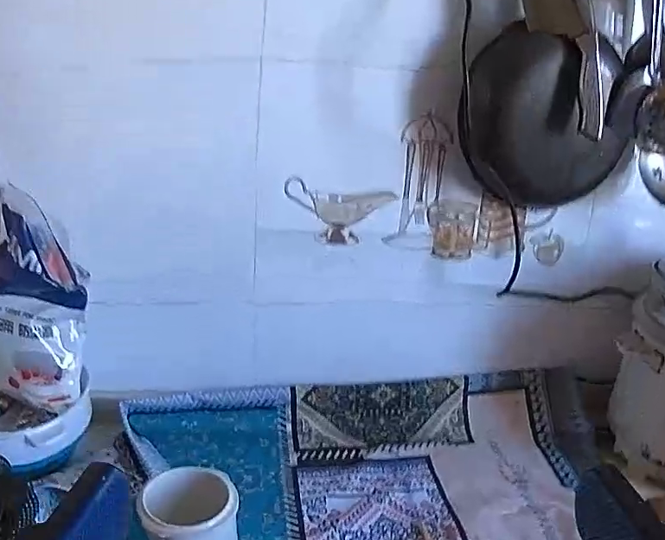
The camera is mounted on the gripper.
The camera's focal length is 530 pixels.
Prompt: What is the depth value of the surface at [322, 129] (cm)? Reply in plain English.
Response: Around 58.9 centimeters.

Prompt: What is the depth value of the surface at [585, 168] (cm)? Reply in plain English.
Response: Around 56.9 centimeters.

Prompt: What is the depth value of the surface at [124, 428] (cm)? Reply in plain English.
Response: Around 63.9 centimeters.

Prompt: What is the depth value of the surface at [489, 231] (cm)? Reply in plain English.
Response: Around 65.1 centimeters.

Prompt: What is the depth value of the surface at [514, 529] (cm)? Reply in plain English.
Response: Around 51.3 centimeters.

